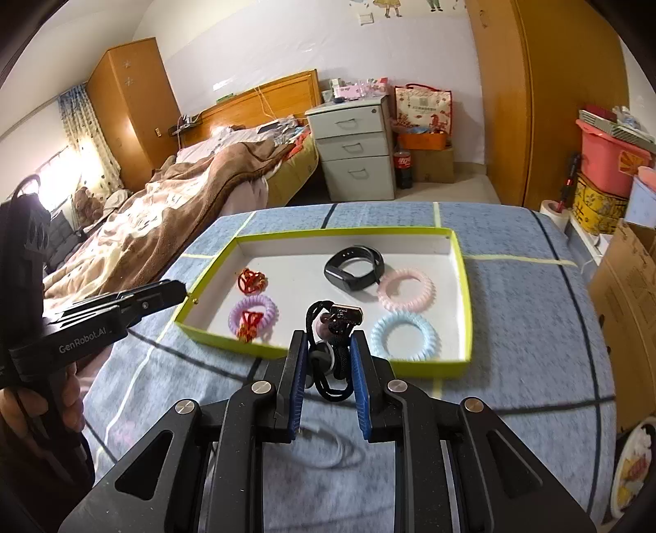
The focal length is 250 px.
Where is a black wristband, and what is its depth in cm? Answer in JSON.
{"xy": [342, 280], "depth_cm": 23.5}
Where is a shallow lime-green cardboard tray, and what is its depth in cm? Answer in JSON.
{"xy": [417, 369], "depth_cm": 15.7}
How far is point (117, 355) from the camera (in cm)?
24.8
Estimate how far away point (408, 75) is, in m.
1.137
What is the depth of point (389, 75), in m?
1.179
